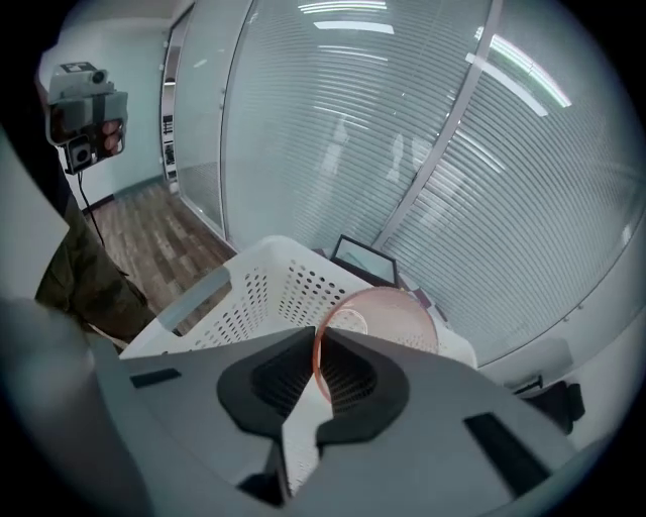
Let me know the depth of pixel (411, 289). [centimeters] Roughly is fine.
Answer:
Maybe 56 centimeters.
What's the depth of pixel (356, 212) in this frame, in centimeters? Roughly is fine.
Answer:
It's 61 centimeters away.
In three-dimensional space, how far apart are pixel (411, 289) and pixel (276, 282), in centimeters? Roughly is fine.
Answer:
Around 55 centimeters.
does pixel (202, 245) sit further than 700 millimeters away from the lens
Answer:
yes
